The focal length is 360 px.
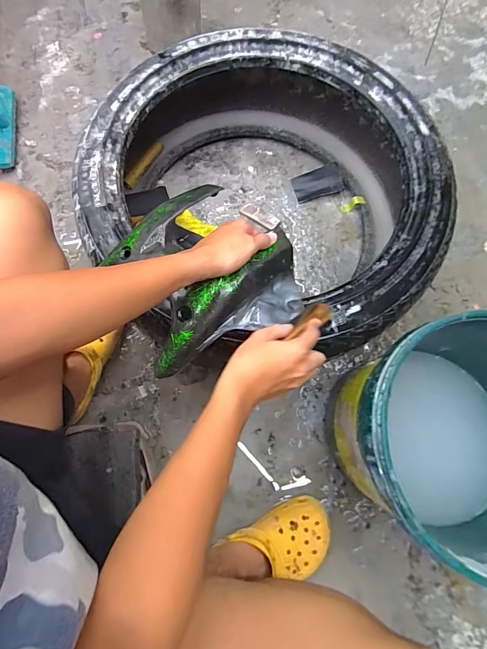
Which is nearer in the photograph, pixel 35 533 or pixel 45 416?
pixel 35 533

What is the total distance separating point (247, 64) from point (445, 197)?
1.515 ft

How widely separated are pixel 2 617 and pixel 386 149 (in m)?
0.966

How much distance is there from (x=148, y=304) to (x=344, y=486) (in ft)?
1.882

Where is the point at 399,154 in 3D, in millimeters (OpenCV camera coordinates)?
(282, -315, 664)

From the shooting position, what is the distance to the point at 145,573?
0.276 metres

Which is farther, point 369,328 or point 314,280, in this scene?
point 314,280

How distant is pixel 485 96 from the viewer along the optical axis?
1021 millimetres

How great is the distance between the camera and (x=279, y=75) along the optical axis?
2.629 ft

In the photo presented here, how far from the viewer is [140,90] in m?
0.633

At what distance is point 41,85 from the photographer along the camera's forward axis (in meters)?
0.908

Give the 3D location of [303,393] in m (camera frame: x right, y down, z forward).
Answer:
(0.119, 0.137, 0.773)

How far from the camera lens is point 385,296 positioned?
1.872 ft

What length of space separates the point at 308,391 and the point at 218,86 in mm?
738

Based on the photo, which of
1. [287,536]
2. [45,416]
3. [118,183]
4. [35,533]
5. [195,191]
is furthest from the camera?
[287,536]

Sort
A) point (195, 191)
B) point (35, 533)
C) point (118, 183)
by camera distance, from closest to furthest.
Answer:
point (35, 533)
point (195, 191)
point (118, 183)

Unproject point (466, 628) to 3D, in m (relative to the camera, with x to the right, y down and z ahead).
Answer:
(0.375, 0.513, 0.707)

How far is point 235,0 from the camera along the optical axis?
1.070 meters

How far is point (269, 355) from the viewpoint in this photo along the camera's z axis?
1.394 feet

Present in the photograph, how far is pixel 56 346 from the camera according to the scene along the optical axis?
12.15 inches

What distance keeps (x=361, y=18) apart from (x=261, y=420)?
47.99 inches

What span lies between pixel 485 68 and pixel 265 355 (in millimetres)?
1209

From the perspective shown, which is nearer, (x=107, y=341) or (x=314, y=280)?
(x=107, y=341)
